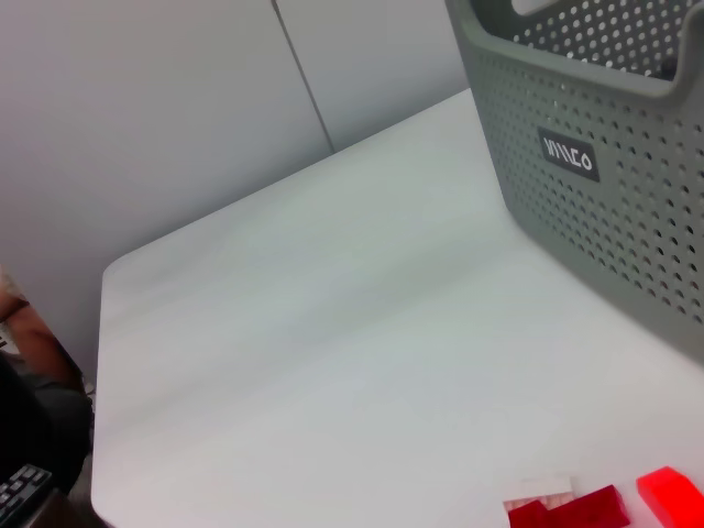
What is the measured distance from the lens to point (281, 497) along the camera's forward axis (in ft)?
1.24

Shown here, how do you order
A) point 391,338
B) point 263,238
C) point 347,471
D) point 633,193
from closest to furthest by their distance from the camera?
point 633,193 < point 347,471 < point 391,338 < point 263,238

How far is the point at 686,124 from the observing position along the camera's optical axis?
0.26 meters

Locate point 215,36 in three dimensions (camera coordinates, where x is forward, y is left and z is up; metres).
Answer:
(0.701, 0.150, 0.240)

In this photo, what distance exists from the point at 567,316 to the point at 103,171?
52.0 cm

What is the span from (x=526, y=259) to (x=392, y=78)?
15.20 inches

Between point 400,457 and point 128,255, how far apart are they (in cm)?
48.4

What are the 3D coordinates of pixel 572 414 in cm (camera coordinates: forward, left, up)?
(35.3, -11.2, -7.8)

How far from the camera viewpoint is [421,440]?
37.5cm

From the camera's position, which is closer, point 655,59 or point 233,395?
point 233,395

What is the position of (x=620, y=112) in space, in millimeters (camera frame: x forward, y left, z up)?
(295, -115, 68)

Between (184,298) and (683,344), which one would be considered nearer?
(683,344)

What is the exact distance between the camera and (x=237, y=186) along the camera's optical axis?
775 mm

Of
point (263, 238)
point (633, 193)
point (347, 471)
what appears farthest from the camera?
point (263, 238)

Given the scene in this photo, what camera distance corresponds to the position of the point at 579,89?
0.31m

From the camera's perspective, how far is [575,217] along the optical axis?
1.280ft

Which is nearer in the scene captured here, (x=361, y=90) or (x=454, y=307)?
(x=454, y=307)

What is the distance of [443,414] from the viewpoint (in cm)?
38.5

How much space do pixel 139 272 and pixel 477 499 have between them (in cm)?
48.0

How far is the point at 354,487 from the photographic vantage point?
365mm

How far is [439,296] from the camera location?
1.569 feet

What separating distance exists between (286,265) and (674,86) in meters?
0.39

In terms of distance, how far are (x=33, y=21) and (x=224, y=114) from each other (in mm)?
200
